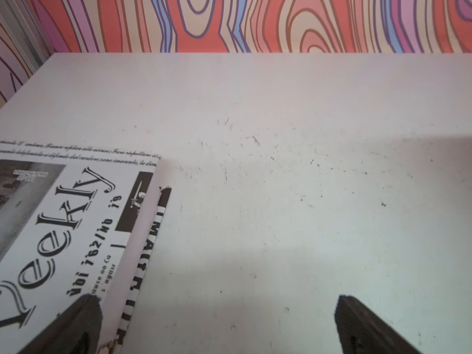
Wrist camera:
- gripper has to go left to reach the newspaper at column 21, row 234?
- yes
- by how far is the newspaper at column 21, row 234 above or below the gripper axis in the wrist cam image
I need it in centimeters.
- up by 0.3 centimeters
